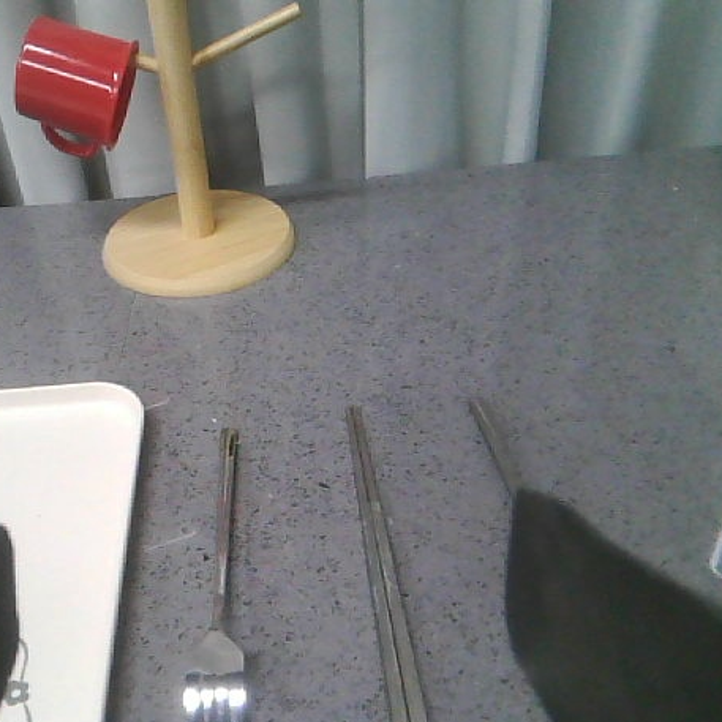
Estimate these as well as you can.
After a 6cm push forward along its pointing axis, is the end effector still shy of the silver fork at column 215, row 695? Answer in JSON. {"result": true}
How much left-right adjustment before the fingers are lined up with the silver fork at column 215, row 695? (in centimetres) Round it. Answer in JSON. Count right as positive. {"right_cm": -2}
